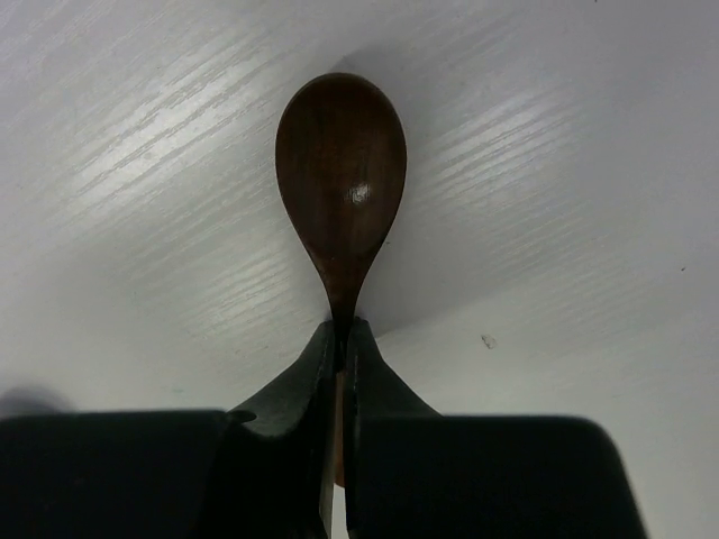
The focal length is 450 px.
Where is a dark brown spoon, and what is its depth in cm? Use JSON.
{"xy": [340, 151], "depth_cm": 10.6}
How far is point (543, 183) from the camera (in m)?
0.123
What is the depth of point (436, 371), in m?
0.159
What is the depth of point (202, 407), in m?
0.170
